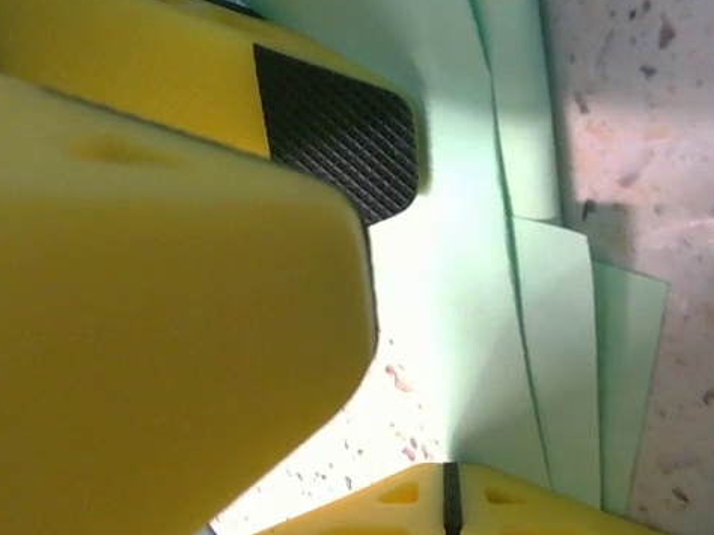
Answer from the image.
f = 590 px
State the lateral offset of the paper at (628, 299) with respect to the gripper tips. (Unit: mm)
Right 19 millimeters
